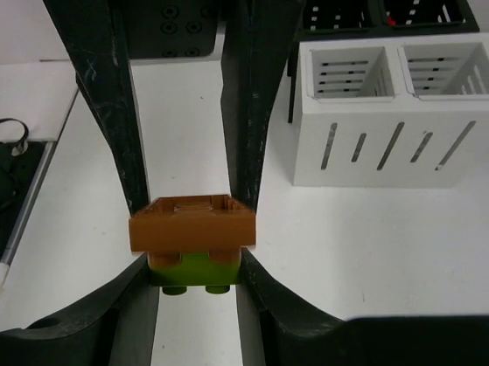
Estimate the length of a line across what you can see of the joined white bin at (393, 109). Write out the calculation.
Physical size ≈ 16.2 cm
Edge pixels: (391, 38), (391, 186)
Apparent size = 186 − 38 = 148 px
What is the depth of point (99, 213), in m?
0.458
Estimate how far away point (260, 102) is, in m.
0.110
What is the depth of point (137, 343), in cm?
9.9
